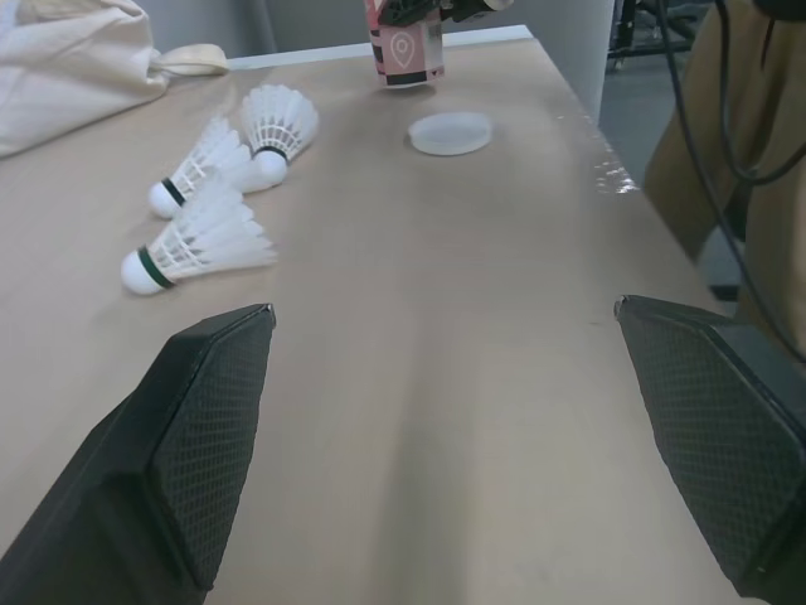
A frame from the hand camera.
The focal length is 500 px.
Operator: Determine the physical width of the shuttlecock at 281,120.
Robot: 5.8 cm.
